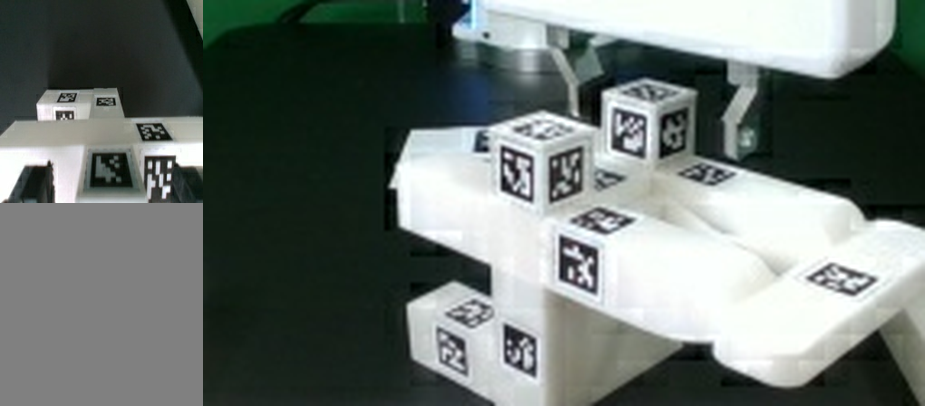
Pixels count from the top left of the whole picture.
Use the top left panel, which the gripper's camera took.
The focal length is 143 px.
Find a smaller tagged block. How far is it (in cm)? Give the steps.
Location: (80, 104)
Edges: (36, 105), (91, 105)
Span in the image = 91 - 36 = 55 px
Real span ≈ 4.9 cm
Distance = focal length · real span / span in the image = 143 · 4.9 / 55 = 12.7 cm
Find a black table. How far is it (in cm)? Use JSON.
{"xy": [100, 45], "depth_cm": 17.6}
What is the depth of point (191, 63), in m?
0.178
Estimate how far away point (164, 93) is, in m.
0.182
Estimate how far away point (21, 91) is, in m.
0.184
